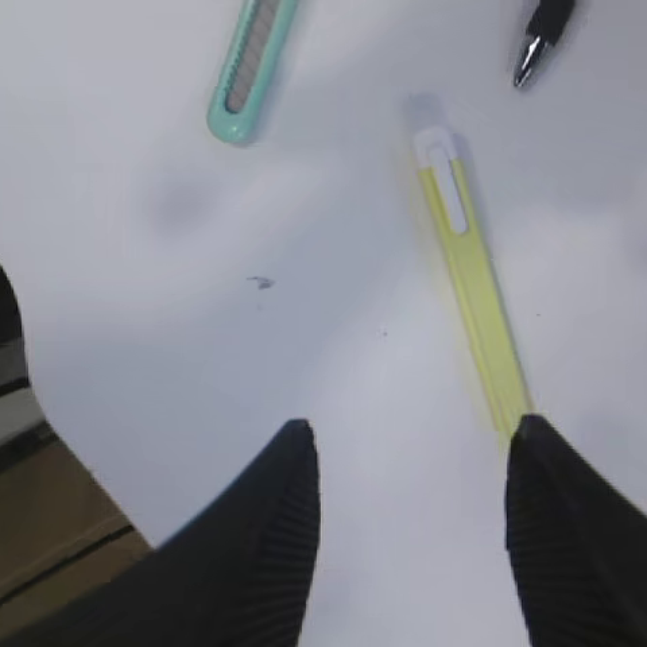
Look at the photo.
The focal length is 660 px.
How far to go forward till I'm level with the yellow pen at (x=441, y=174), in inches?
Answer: 4.8 inches
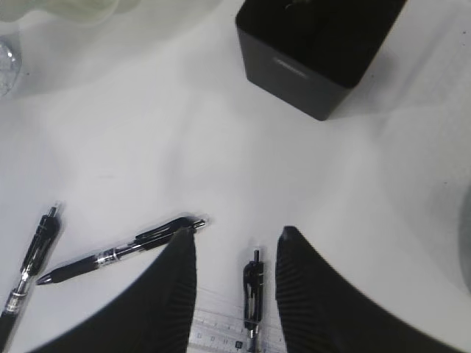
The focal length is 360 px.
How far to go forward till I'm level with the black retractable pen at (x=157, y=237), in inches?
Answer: 5.5 inches
